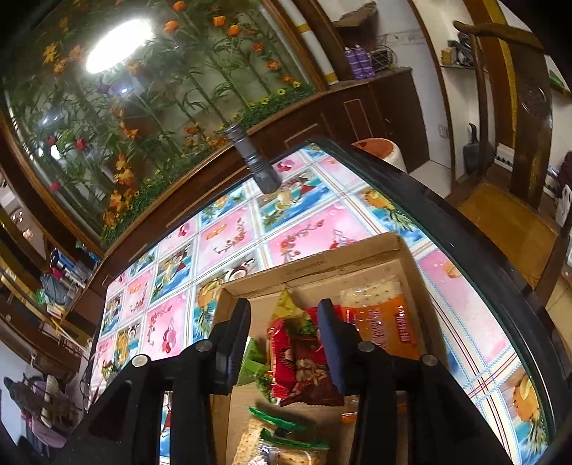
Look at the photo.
i need the depth for the surface at (289, 264)
(Unit: millimeters) No need to be exact. Format: JSON
Answer:
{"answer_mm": 222}
Estimate, in the real 3D scene, the distance from the dark red snack packet at (304, 368) to the surface at (220, 353). (Unit: millimeters) No need to be exact. Format: JSON
Answer:
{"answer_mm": 96}
From where this photo was taken, how far away is the surface at (296, 361) (millimeters)? No need to be exact. Format: JSON
Answer:
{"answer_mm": 152}
Which sits closer to the camera, the dark red snack packet at (304, 368) or the surface at (263, 116), in this frame? Format: JSON
Answer:
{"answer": "dark red snack packet at (304, 368)"}
depth of the surface at (220, 353)
(Unit: millimeters) No need to be exact. Format: JSON
Answer:
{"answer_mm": 74}
